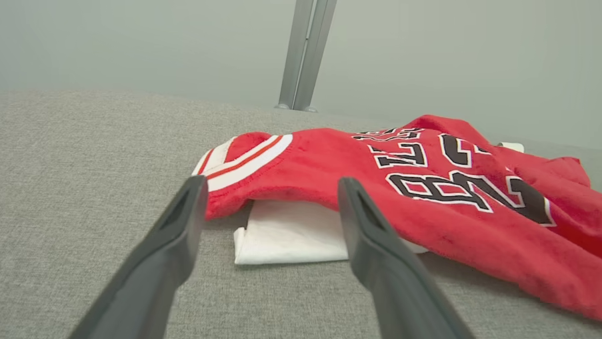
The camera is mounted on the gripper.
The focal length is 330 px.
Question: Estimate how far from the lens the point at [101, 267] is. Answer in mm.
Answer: 174 mm

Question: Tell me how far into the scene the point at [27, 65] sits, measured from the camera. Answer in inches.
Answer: 23.5 in

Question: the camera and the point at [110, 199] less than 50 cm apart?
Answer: yes

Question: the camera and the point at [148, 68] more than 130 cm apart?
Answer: no

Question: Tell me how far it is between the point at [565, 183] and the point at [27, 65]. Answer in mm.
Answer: 863 mm

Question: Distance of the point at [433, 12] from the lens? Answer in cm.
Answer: 66.3 cm

